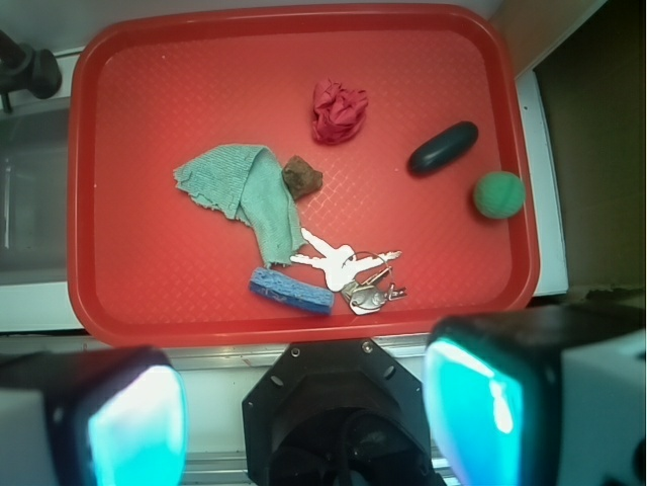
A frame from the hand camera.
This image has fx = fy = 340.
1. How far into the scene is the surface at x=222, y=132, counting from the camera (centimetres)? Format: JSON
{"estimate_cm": 30.6}
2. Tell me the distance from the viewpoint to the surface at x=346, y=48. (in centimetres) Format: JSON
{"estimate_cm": 31.7}
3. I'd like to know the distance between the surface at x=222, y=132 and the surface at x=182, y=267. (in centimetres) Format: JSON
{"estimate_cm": 12.9}
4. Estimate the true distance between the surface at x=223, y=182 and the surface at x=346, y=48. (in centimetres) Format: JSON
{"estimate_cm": 17.8}
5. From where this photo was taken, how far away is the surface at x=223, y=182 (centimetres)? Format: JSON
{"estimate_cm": 29.3}
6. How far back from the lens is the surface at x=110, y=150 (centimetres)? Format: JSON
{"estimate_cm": 30.1}
